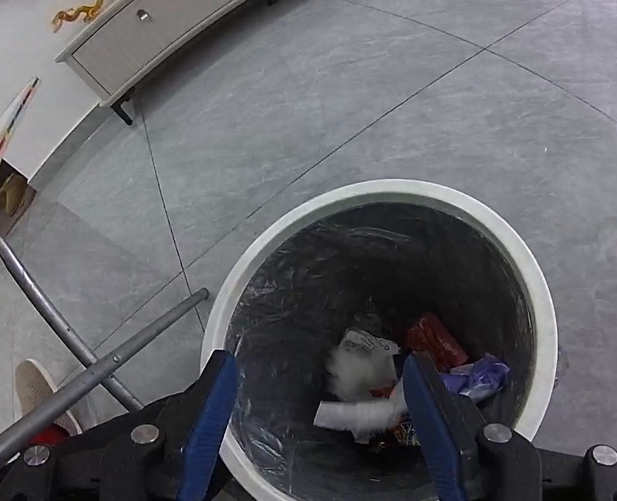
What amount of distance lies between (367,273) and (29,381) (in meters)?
0.849

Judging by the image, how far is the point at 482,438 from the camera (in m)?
0.071

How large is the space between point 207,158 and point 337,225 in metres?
0.686

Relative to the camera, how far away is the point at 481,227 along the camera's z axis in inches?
9.68

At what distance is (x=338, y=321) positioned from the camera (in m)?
0.383

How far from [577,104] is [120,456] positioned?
77.4cm

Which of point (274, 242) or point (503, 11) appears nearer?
point (274, 242)

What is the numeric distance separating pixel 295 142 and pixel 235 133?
206 millimetres

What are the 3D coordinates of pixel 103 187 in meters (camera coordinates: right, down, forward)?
(-0.679, -0.214, 1.137)

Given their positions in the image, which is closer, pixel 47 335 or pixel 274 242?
pixel 274 242

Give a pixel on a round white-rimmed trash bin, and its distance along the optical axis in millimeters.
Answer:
(537, 302), 201 millimeters

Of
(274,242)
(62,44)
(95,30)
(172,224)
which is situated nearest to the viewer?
(274,242)

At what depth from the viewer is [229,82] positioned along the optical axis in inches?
42.42

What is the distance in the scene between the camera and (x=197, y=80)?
1.200m

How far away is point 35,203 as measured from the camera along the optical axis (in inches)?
58.07

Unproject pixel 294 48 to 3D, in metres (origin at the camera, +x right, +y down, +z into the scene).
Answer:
(-0.045, -0.594, 1.020)

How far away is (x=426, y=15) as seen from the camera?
853 mm

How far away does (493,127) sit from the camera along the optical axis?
59.4 centimetres
